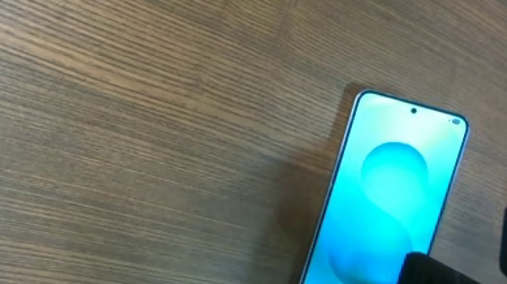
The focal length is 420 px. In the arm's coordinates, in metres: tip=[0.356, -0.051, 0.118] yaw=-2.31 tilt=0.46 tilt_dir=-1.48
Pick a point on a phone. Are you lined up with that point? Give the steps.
Phone: pixel (383, 209)
Spot straight below the gripper: (114, 159)
Error right in the image ≈ 0.168 m
Error up in the image ≈ -0.040 m
Image right, in the arm's axes = (cos(yaw), sin(yaw)) = (cos(-2.31), sin(-2.31)) = (-0.674, -0.739)
Image up, in the arm's axes = (-sin(yaw), cos(yaw)) = (0.739, -0.674)
Move = error right * image right + error up * image up = 0.168 * (-0.674, -0.739) + (-0.040) * (0.739, -0.674) = (-0.143, -0.097) m
Goal = tip + move = (0.356, -0.051) + (-0.143, -0.097) = (0.213, -0.148) m
Distance to move = sqrt((-0.143)^2 + (-0.097)^2) = 0.173 m
Lined up (within 0.02 m)? 0.173 >= 0.02, so no
